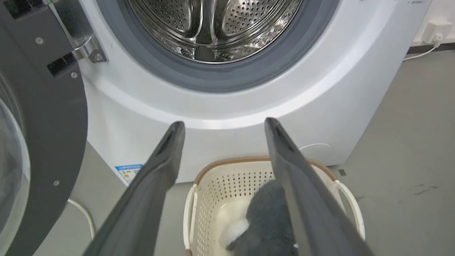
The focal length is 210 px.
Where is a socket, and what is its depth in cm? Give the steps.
Location: (438, 26)
Edge pixels: (430, 43), (443, 17)
Apparent size = sqrt((443 - 430)^2 + (43 - 17)^2) = 29 px
Actual size ≈ 12.4 cm
Distance = focal length * actual size / apparent size = 210 * 12.4 / 29 = 89.8 cm
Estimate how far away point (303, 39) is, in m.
0.33
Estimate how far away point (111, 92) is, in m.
0.36
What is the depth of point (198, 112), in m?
0.42
